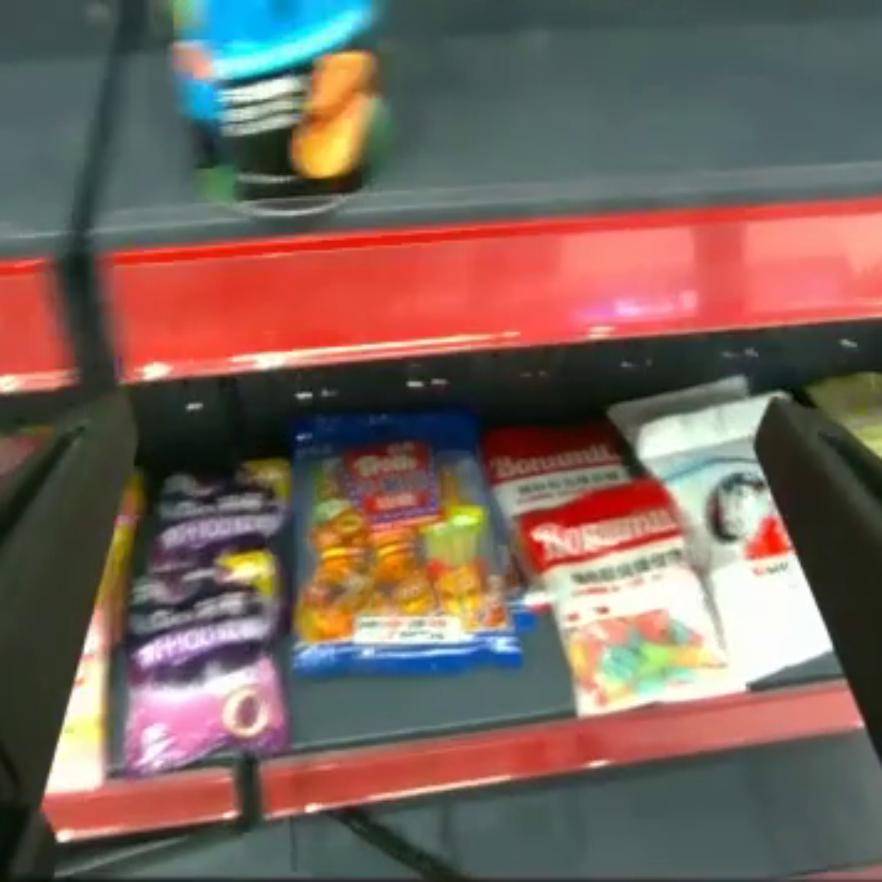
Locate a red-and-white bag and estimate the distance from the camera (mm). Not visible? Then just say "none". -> (615, 558), 604 millimeters
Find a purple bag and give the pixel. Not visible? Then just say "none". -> (206, 618)
